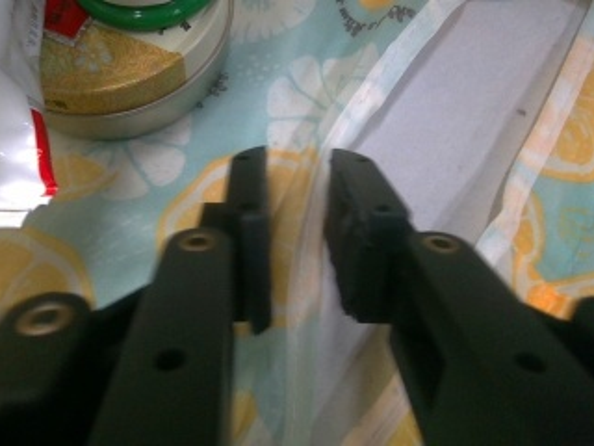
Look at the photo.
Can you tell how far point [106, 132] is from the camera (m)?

Depth: 0.101 metres.

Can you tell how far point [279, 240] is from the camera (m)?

Depth: 0.096 metres.

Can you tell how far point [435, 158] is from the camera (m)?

Depth: 0.117 metres.

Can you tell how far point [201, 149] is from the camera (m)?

Depth: 0.109 metres.

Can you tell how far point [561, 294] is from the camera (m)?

Depth: 0.106 metres.

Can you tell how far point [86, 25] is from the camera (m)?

Depth: 0.091 metres.

